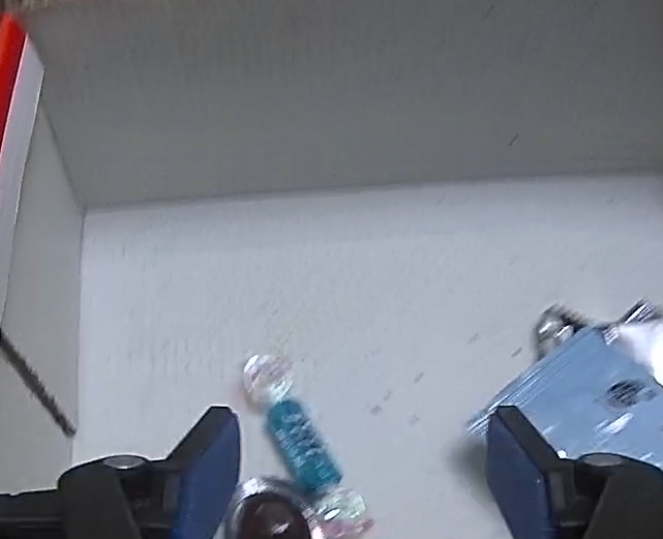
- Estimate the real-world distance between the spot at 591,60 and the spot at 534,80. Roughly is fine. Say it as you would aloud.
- Two centimetres
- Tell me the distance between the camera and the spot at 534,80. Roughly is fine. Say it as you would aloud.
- Twenty-eight centimetres
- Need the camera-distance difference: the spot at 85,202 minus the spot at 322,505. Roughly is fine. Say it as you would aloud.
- Six centimetres
